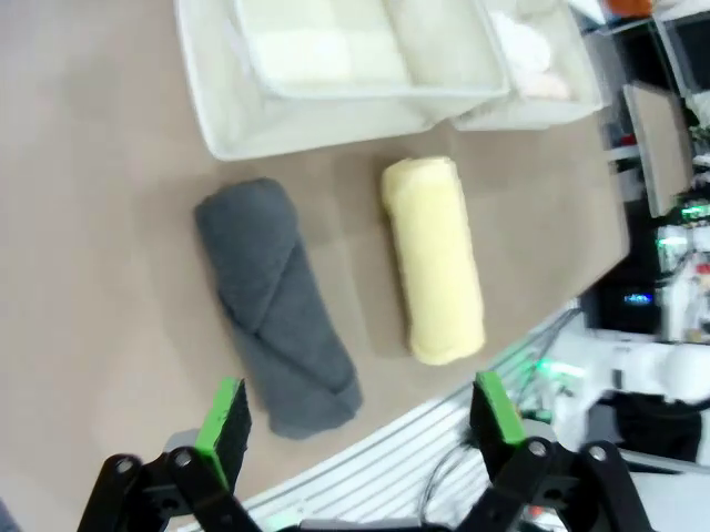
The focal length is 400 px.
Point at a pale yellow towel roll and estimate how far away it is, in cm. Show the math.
Pixel: (423, 193)
Opposite edges: (416, 160), (453, 359)
Apparent size = sqrt((453 - 416)**2 + (359 - 160)**2) = 202 px
True size ~ 20.5 cm
Depth = focal length * true size / apparent size = 400 * 20.5 / 202 = 40.6 cm
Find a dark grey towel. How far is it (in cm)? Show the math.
Pixel: (294, 355)
Opposite edges: (233, 325), (318, 293)
Apparent size = sqrt((318 - 233)**2 + (325 - 293)**2) = 91 px
True size ~ 7.1 cm
Depth = focal length * true size / apparent size = 400 * 7.1 / 91 = 31.2 cm
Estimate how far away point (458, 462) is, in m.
0.686
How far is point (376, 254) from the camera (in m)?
0.424
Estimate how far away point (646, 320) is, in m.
2.194
